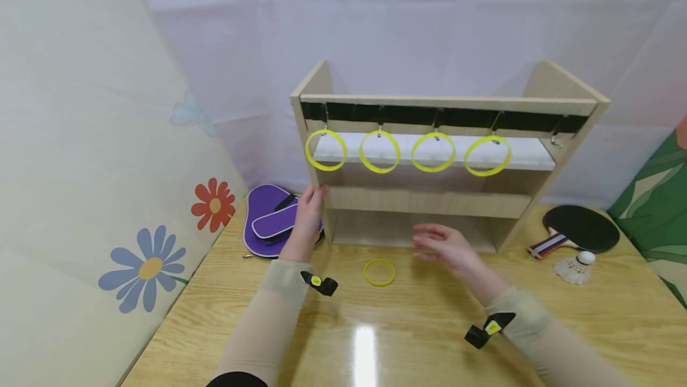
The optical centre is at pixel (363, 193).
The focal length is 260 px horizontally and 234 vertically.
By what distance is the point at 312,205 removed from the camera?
472 mm

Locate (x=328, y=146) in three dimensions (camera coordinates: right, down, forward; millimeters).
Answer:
(-60, -90, 446)

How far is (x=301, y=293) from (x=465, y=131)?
0.369 meters

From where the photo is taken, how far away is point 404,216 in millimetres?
664

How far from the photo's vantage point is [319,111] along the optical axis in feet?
1.204

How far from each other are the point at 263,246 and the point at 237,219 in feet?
0.483

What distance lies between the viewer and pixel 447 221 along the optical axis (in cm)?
66.5

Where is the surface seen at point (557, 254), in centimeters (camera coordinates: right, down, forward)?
(43.6, 14.9, 58.9)

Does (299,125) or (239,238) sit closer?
(299,125)

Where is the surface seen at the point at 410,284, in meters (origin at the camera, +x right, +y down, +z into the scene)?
(0.099, 0.211, 0.555)

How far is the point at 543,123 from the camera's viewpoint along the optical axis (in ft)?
1.175

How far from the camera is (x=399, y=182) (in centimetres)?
71.9

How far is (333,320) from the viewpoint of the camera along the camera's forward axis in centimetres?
49.9

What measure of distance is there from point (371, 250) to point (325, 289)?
20.2cm

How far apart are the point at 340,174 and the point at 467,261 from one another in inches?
16.91

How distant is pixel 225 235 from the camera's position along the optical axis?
2.172ft

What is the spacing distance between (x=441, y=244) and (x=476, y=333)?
5.88 inches

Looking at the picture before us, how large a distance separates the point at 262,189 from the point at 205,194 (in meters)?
0.175

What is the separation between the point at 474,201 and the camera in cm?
49.1
